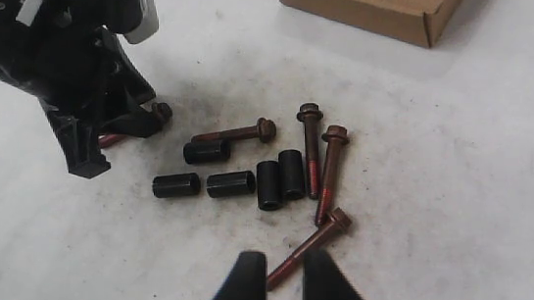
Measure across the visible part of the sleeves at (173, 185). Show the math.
True size ~ 3.8 cm
Edges: (152, 188), (201, 183)
Size in pixels = sqrt((201 - 152)**2 + (188 - 183)**2) = 49 px
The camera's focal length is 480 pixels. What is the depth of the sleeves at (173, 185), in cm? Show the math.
Depth = focal length * true size / size in pixels = 480 * 3.8 / 49 = 37.2 cm
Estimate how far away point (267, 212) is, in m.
0.35
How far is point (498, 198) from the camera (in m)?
0.30
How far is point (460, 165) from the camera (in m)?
0.32
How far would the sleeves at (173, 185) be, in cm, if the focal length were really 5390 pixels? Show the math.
Depth = focal length * true size / size in pixels = 5390 * 3.8 / 49 = 418.0 cm
